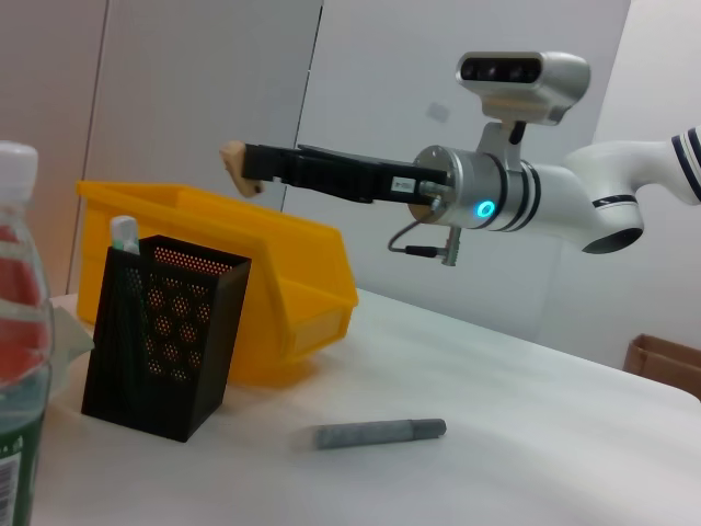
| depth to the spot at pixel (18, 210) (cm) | 23 |
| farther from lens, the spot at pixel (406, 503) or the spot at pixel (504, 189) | spot at pixel (504, 189) |
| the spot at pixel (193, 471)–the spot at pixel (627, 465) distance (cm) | 36 |
